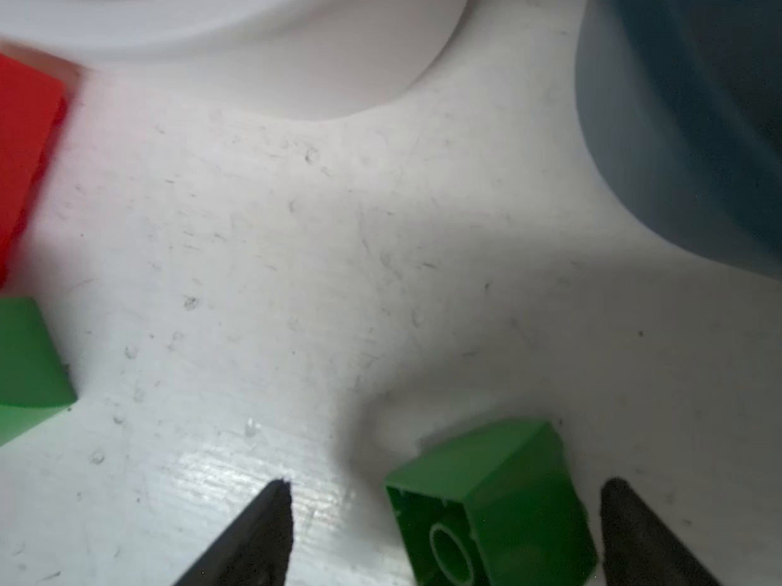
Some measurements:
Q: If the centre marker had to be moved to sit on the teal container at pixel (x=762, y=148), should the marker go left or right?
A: right
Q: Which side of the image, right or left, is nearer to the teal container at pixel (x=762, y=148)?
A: right
